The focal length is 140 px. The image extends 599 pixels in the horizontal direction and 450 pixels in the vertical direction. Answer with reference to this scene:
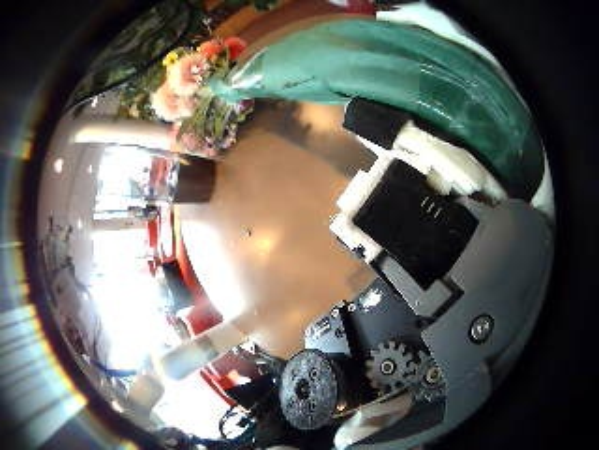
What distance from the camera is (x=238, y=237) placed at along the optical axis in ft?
0.818

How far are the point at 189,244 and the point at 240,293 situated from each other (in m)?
0.276

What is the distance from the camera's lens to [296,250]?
0.187m

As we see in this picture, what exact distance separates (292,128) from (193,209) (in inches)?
14.12

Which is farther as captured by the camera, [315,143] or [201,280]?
[201,280]

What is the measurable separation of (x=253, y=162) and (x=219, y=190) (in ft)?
0.368

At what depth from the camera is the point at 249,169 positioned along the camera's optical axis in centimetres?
22.9

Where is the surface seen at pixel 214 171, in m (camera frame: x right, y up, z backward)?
(-0.189, 0.117, -0.289)

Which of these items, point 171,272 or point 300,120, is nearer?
point 300,120

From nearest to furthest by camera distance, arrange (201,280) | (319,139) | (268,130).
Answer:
(319,139) → (268,130) → (201,280)

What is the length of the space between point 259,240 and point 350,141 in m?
0.191

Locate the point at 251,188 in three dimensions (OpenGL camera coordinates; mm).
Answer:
(-73, 56, -227)

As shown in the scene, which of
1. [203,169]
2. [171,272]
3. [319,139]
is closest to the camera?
[319,139]

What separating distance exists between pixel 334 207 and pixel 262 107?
0.747 ft

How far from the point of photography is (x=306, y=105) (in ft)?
0.558

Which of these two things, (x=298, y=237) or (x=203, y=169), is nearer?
(x=298, y=237)

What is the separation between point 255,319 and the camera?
0.242 meters

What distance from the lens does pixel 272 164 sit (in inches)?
7.99

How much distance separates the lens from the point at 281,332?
0.208 m

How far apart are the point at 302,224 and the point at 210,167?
0.854ft

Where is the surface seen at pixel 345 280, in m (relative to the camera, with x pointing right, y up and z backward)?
(0.058, -0.069, -0.154)

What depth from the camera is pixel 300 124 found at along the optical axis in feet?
0.578

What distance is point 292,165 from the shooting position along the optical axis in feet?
0.607
